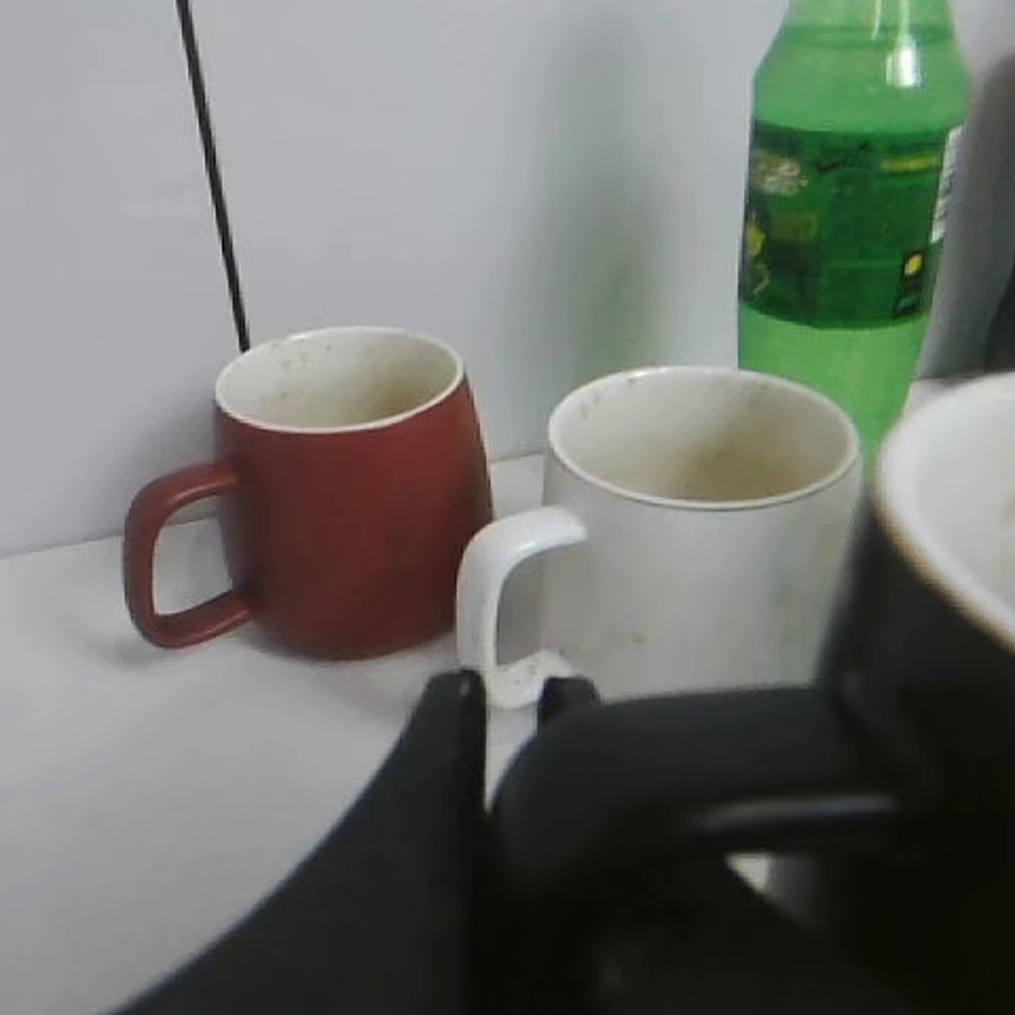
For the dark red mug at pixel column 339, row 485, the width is 4 inches.
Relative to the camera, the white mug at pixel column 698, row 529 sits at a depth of 10 inches.
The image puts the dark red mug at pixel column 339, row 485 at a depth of 12 inches.
